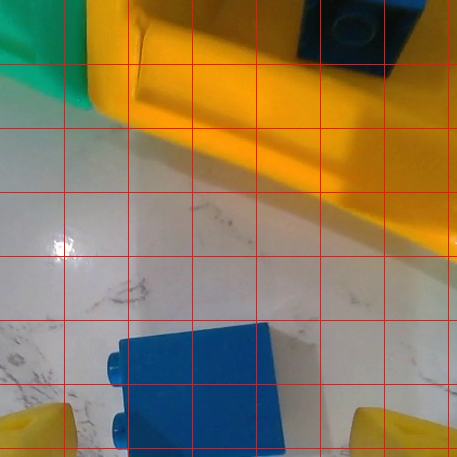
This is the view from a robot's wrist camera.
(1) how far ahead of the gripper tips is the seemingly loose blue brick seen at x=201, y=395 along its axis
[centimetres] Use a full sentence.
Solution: The along-axis distance from the fingertips to the seemingly loose blue brick seen at x=201, y=395 works out to 1.1 centimetres.
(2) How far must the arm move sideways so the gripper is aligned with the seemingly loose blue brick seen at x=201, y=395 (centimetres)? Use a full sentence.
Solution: Lining my fingers up with the seemingly loose blue brick seen at x=201, y=395 takes a sideways move of 0.3 centimetres to the left.
